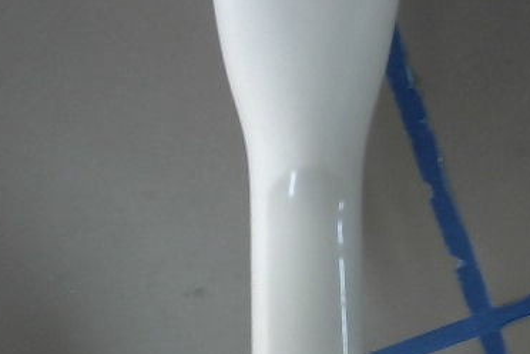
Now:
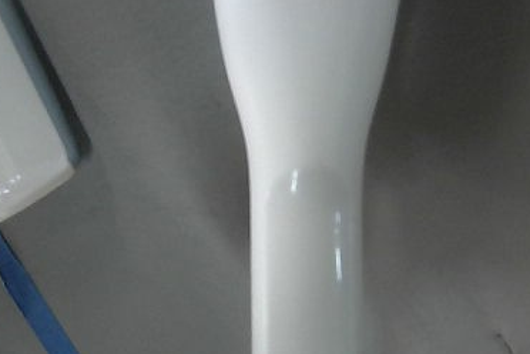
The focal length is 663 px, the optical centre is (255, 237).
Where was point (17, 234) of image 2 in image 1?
out of view
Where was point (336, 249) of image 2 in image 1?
moved
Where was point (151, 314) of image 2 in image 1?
out of view
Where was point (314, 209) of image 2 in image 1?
moved
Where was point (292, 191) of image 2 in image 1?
moved
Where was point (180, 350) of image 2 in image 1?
out of view
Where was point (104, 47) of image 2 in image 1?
out of view
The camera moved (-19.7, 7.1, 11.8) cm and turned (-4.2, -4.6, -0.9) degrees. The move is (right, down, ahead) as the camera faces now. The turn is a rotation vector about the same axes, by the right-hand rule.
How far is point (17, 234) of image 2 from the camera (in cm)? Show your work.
Match in image 1: out of view, so can't triangulate
Depth by eye ≈ 21.8 cm
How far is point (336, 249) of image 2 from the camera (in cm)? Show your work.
Match in image 1: it moved, so can't triangulate
Depth by eye ≈ 13.5 cm
